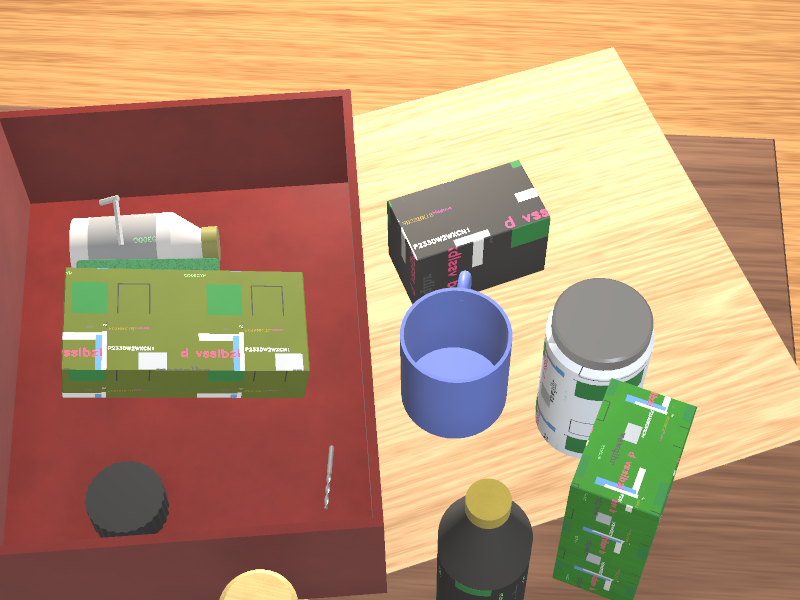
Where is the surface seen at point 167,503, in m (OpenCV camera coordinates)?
(-0.181, 0.159, 1.129)

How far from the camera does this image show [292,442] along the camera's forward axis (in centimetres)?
116.5

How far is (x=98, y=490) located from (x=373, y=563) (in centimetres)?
22.7

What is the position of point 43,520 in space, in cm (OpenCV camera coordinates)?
(-27.8, 17.2, 113.0)

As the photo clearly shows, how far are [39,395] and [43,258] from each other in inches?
5.45

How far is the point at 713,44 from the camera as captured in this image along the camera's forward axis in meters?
2.341

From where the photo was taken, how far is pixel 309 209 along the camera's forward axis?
1.294 meters

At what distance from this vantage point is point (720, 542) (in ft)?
3.668

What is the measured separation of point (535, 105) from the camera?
136.2cm

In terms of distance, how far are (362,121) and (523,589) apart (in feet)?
1.675

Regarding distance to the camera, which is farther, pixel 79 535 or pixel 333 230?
pixel 333 230

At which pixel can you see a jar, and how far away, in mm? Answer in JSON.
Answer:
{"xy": [589, 356], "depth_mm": 1034}

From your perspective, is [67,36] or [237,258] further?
[67,36]

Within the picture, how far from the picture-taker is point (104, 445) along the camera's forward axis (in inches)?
45.89

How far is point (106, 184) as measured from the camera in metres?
1.286

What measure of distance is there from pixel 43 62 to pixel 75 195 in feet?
3.662

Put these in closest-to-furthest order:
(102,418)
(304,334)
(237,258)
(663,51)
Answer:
1. (304,334)
2. (102,418)
3. (237,258)
4. (663,51)

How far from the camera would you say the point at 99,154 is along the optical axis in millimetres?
1251
